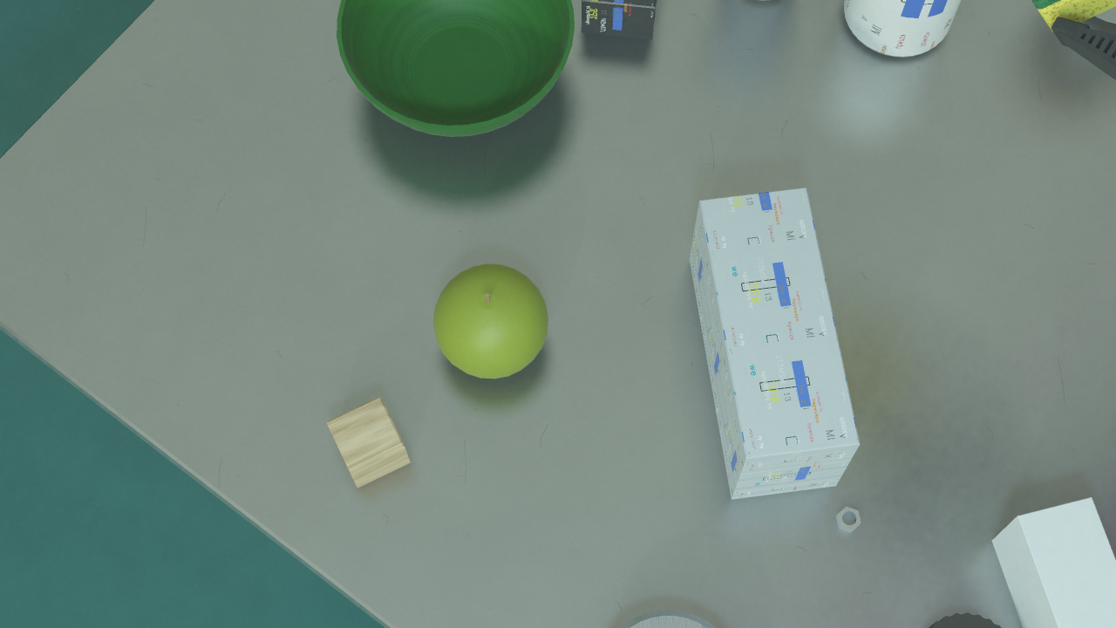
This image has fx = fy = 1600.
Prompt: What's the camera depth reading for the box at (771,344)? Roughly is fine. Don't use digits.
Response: Ninety-two centimetres

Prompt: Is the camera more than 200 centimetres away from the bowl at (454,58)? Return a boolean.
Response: False

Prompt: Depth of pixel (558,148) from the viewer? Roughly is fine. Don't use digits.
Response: One hundred six centimetres

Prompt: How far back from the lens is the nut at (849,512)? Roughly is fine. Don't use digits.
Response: Ninety-seven centimetres

